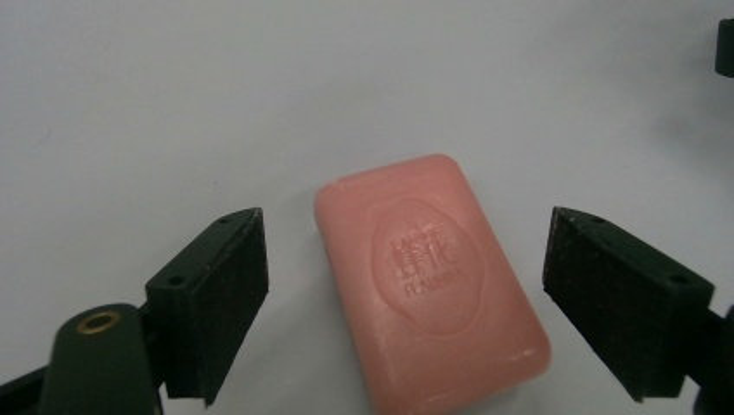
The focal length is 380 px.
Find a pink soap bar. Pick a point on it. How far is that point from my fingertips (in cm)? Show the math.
Where the fingertips would meet: pixel (399, 232), depth: about 11.4 cm
Pink soap bar: pixel (449, 334), depth: about 10.4 cm
Forward = object depth - fingertip depth = 10.4 - 11.4 = -1.0 cm
Right of the fingertips: about 1.3 cm
Down from the fingertips: about 2.8 cm
Total distance = sqrt(forward^2 + right^2 + down^2) = sqrt((-1.0)^2 + 1.3^2 + 2.8^2) = 3.2 cm
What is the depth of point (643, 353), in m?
0.069
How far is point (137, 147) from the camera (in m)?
0.162
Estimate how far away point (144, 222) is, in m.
0.147
